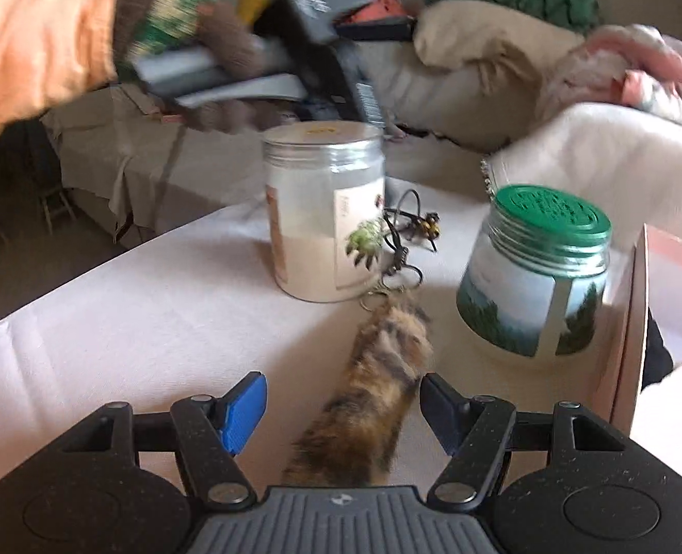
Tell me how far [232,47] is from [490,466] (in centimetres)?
25.5

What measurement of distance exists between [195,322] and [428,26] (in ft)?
3.089

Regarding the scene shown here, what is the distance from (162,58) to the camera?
20.5cm

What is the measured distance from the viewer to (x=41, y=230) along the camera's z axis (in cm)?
164.6

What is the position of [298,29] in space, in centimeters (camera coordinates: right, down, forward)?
(-2.9, -17.2, 22.5)

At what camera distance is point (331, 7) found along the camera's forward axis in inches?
8.93

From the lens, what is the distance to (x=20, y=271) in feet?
4.331

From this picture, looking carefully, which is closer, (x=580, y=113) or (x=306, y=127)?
(x=306, y=127)

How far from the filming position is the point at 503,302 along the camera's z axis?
169mm

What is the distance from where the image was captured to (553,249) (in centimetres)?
15.1

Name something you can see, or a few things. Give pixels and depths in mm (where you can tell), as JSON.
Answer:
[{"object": "white-clothed table", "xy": [130, 323], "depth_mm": 228}, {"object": "white-lidded jar", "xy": [326, 214], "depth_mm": 211}, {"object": "green-lidded jar", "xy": [538, 271], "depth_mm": 155}, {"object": "furry brown-and-black tail keychain", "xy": [373, 385]}]

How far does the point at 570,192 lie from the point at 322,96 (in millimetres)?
226

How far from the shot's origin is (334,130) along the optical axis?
0.717ft

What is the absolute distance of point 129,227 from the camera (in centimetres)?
104.4

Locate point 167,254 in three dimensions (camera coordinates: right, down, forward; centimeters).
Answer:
(-14.6, -2.0, 30.1)

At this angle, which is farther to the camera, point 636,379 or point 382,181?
point 382,181

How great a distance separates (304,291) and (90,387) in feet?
0.479
